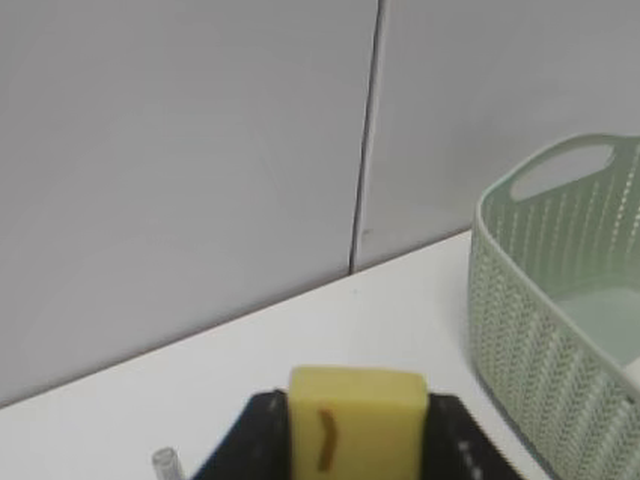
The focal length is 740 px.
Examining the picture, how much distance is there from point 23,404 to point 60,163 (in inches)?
4.62

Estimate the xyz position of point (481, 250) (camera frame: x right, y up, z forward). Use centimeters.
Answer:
(6.5, -0.4, 29.8)

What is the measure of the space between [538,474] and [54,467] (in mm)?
199

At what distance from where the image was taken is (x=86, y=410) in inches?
12.56

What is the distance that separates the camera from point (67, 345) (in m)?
0.319

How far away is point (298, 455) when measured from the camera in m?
0.106

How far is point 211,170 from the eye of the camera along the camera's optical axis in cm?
30.3

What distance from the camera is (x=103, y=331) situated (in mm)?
325

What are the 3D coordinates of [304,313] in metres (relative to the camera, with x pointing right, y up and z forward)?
(-0.008, -0.037, 0.370)

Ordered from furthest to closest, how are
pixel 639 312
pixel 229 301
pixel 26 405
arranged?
pixel 639 312, pixel 229 301, pixel 26 405

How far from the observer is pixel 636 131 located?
0.475 metres

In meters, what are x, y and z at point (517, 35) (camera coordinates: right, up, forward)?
(0.095, 0.098, 0.356)

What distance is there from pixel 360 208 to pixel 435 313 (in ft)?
0.219

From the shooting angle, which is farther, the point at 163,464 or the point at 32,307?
the point at 32,307

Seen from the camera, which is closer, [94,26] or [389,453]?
[389,453]

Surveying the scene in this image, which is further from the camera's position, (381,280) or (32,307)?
(381,280)

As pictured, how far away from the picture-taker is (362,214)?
0.377 m

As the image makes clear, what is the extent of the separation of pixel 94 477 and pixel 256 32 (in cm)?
18.4

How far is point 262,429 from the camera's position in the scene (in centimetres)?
10.2

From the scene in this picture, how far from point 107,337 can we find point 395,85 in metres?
0.170

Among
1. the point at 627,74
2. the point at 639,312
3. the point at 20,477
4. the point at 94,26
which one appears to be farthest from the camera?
the point at 627,74

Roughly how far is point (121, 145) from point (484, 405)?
0.195m

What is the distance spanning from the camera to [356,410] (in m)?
0.106
